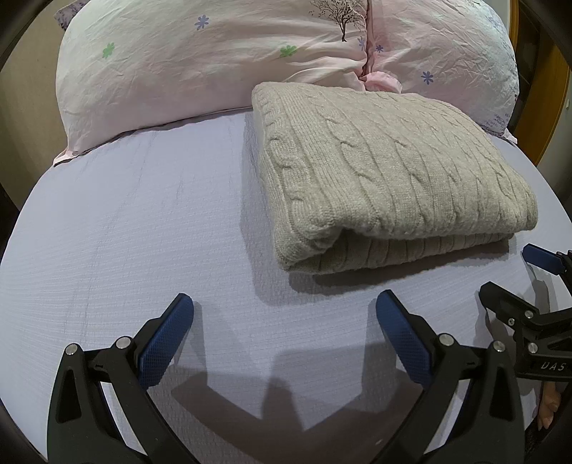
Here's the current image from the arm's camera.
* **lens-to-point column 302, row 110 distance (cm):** 11.1
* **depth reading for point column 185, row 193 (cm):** 15.7
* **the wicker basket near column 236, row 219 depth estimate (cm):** no wicker basket in this image
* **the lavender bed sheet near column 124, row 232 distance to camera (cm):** 13.6
